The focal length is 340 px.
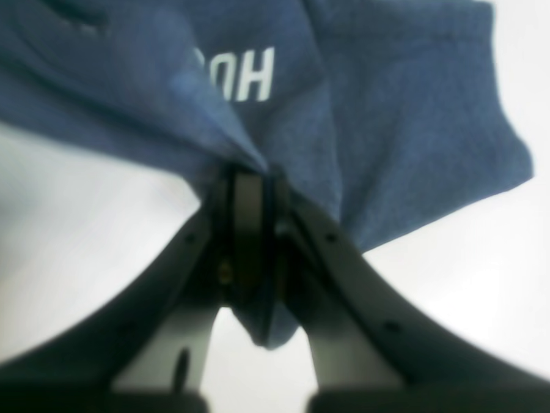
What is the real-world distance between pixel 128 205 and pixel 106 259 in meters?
0.04

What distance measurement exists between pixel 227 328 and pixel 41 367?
0.17 metres

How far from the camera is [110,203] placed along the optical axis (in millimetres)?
211

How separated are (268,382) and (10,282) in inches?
6.97

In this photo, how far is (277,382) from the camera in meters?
0.21

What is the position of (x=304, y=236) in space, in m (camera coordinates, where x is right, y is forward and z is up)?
(0.007, 0.086, -0.008)

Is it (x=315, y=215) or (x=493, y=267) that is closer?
(x=315, y=215)

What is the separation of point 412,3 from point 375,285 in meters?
0.20

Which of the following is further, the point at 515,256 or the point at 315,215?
the point at 515,256

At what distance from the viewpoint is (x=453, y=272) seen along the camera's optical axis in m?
0.22

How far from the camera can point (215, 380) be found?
0.695 feet

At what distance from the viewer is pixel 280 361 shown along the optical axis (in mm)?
214

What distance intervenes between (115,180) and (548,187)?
0.28 m

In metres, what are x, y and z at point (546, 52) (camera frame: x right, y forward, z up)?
(0.181, 0.228, 0.103)

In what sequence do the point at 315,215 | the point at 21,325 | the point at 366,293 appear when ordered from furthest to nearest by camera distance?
the point at 21,325, the point at 315,215, the point at 366,293

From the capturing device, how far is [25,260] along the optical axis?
20.7 centimetres

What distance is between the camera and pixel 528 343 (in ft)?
0.73

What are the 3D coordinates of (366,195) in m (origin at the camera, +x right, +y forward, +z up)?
(0.051, 0.189, 0.006)

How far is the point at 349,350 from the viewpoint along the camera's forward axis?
65 millimetres

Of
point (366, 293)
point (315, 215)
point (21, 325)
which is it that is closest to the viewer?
point (366, 293)

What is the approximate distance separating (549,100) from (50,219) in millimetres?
337

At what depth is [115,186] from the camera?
0.21 m
